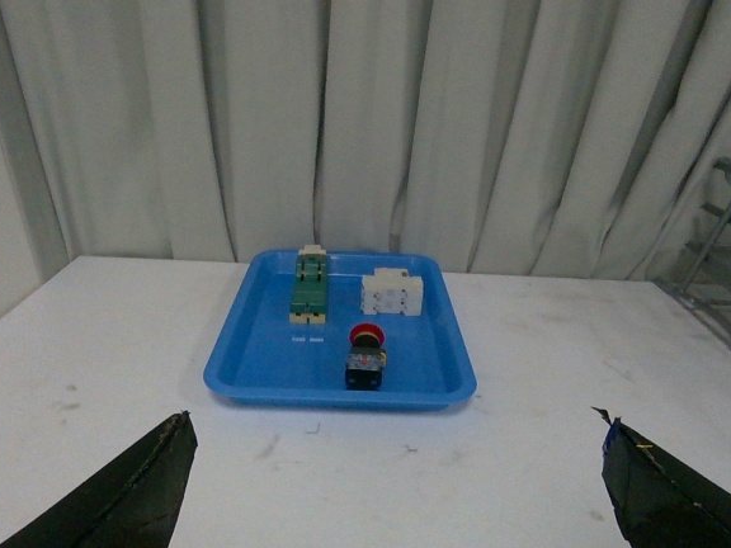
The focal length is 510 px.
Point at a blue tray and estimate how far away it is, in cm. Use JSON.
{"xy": [259, 368], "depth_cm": 54.1}
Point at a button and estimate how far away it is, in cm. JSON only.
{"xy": [366, 357], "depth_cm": 50.6}
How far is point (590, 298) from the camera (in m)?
0.70
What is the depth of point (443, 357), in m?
0.55
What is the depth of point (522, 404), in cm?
50.7
